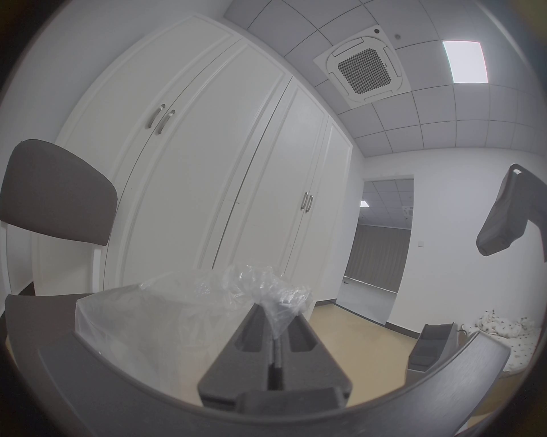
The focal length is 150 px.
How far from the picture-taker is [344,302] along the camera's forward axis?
2.501 m

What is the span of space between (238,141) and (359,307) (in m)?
3.152

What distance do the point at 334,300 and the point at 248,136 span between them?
2.738 metres

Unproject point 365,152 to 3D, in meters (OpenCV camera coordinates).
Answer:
(1.759, -1.269, 2.384)

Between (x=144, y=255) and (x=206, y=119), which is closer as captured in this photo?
(x=144, y=255)

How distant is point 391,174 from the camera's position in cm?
201.1

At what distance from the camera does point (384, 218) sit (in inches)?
181.57

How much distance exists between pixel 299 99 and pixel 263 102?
299mm

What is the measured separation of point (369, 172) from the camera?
2404 millimetres

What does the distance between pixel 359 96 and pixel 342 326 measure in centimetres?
290.2

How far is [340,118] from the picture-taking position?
6.285ft

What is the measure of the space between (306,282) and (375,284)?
5518 millimetres

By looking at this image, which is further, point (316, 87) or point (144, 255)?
point (316, 87)

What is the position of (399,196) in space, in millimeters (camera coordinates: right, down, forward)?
(3218, -582, 3021)

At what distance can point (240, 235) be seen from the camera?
618 millimetres

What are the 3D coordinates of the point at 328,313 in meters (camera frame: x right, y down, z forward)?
(0.797, 1.356, 1.825)

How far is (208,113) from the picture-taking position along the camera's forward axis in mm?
482

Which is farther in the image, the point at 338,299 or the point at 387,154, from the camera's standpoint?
the point at 338,299

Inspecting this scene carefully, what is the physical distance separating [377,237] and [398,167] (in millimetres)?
3973

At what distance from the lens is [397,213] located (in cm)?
389.2

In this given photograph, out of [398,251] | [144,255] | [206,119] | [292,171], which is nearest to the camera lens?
[144,255]

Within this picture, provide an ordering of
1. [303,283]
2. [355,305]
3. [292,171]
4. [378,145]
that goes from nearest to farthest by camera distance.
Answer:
[292,171] < [303,283] < [378,145] < [355,305]

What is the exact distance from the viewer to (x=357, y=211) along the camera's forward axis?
2411 mm
